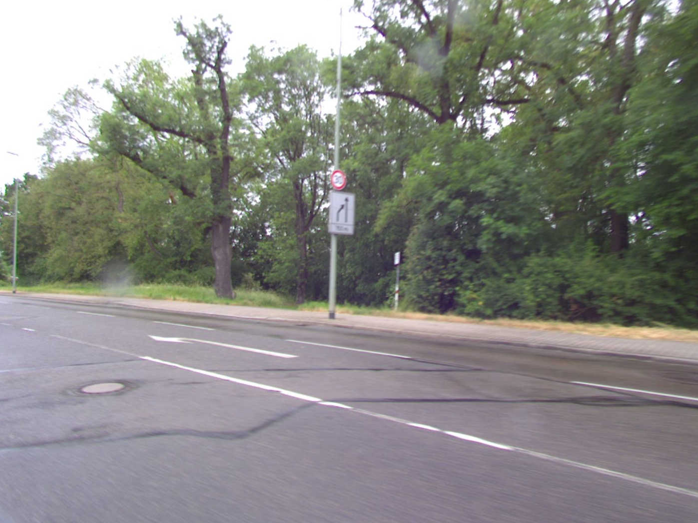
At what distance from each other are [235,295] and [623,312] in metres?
20.8

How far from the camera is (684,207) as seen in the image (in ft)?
37.7

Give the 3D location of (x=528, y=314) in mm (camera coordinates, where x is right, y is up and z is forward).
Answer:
(5358, -1539, 14811)

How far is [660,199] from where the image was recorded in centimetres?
1217

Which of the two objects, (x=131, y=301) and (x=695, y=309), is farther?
(x=131, y=301)

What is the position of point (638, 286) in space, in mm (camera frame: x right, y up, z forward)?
(7653, -638, 13109)

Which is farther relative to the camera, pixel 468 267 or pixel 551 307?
pixel 468 267

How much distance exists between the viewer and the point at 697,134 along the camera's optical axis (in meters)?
10.7

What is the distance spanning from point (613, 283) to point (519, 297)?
242 centimetres

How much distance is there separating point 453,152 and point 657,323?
7.81 metres

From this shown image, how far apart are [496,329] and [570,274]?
3.42m

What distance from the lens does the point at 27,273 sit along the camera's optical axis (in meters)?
56.3

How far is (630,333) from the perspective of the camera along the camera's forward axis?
11096 millimetres

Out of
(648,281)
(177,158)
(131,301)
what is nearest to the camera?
(648,281)

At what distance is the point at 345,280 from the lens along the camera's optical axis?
52.8m

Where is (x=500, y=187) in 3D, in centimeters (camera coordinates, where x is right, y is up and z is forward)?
(427, 203, 1393)

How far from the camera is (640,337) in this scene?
1055 cm

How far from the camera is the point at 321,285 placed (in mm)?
57949

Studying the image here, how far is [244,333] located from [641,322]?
10.6m

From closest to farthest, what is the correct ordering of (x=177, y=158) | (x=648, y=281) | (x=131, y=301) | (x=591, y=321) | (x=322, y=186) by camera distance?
(x=648, y=281) → (x=591, y=321) → (x=131, y=301) → (x=177, y=158) → (x=322, y=186)

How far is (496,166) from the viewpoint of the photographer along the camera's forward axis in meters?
15.4

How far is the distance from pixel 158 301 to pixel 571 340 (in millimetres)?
19393
